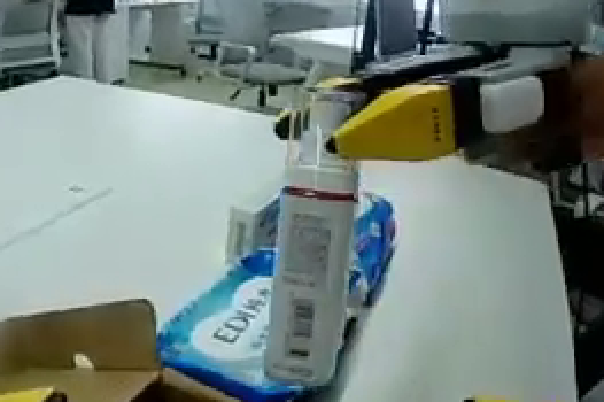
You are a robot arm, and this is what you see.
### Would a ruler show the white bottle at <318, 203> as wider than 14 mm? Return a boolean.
true

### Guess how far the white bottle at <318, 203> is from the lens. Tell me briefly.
176 mm from the camera.

